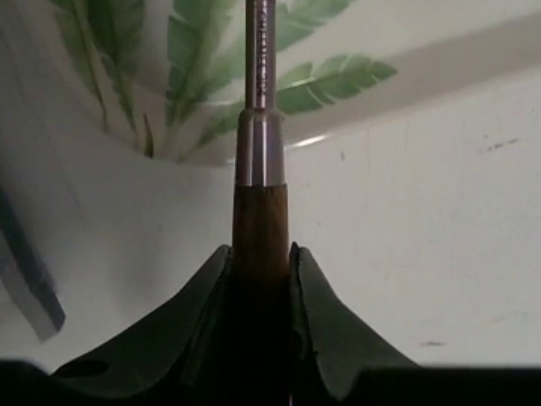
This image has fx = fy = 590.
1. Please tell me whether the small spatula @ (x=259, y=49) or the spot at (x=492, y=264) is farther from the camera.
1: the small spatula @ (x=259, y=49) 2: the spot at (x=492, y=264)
2
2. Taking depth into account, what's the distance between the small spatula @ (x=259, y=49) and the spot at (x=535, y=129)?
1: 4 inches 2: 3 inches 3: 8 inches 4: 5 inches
4
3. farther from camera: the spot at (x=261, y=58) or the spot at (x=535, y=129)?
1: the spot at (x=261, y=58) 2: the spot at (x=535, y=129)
2
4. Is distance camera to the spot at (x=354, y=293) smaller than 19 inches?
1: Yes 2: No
1
